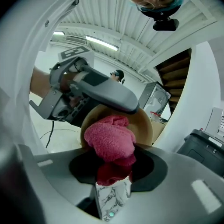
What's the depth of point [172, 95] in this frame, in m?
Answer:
1.719 meters, roughly.
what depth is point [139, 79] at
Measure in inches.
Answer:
Point [139, 79] sits about 120.0 inches away.
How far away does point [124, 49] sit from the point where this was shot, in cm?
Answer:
186.4 centimeters.
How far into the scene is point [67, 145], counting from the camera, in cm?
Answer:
About 124.2 centimeters from the camera.
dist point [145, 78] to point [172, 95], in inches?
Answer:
Roughly 59.8 inches.
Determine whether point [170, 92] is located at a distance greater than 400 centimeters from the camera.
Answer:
No
